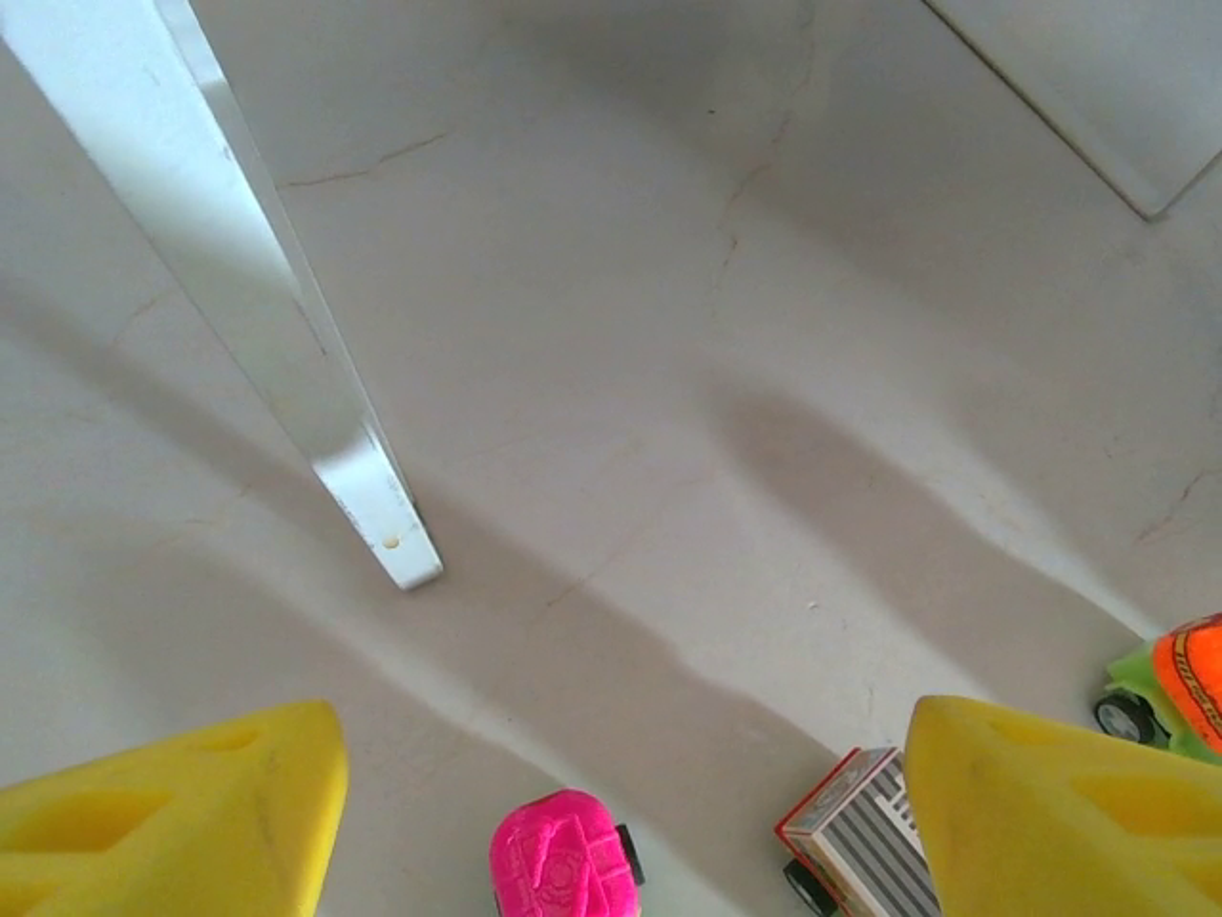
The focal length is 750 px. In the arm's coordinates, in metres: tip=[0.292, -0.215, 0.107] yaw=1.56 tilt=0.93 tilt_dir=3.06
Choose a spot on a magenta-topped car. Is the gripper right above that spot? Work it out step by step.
Magenta-topped car: pixel (562, 864)
Spot straight below the gripper: (587, 789)
Error right in the picture ≈ -0.006 m
Error up in the picture ≈ -0.015 m
Picture right, in the arm's axes = (cos(yaw), sin(yaw)) = (cos(1.56), sin(1.56)) = (0.011, 1.000)
Picture up, in the arm's axes = (-sin(yaw), cos(yaw)) = (-1.000, 0.011)
Move = error right · picture right + error up · picture up = -0.006 · (0.011, 1.000) + (-0.015) · (-1.000, 0.011) = (0.015, -0.006) m
Goal = tip + move = (0.292, -0.215) + (0.015, -0.006) = (0.307, -0.221) m
Length of the move = √(0.015² + (-0.006)²) = 0.016 m
Lined up (within 0.02 m)? 0.016 < 0.02, so yes
